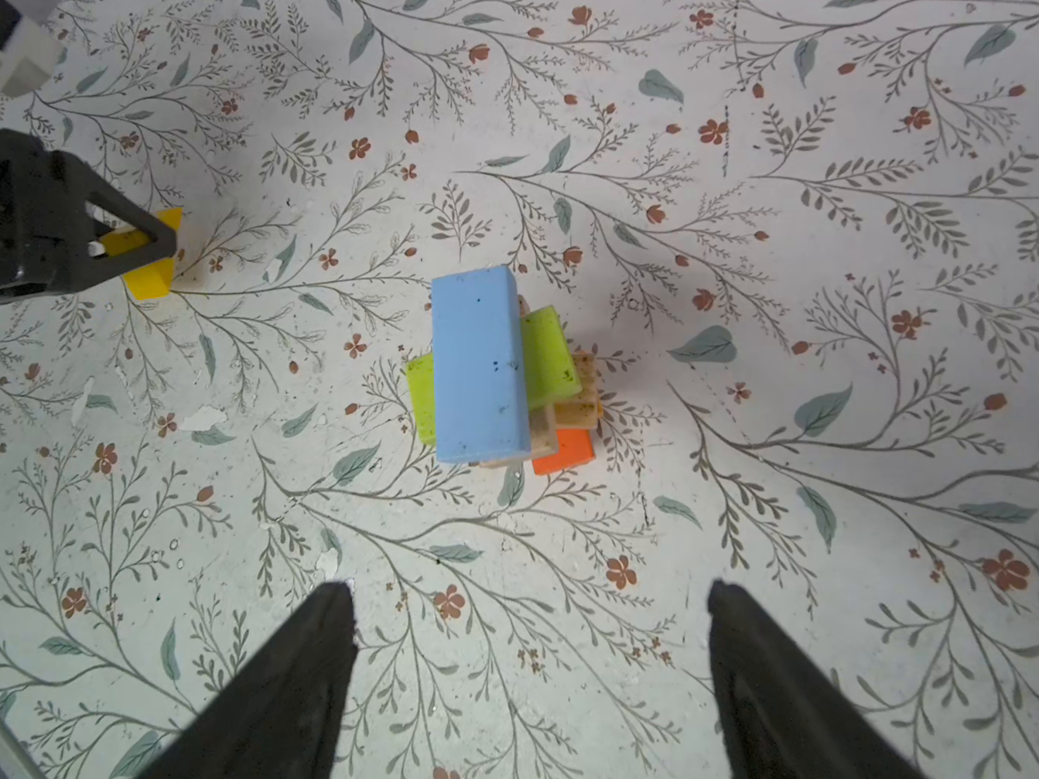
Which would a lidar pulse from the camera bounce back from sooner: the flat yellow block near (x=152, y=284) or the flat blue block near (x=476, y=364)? The flat blue block.
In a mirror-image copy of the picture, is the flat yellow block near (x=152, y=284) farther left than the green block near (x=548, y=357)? No.
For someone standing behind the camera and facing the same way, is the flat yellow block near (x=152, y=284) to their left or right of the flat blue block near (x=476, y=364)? Left.
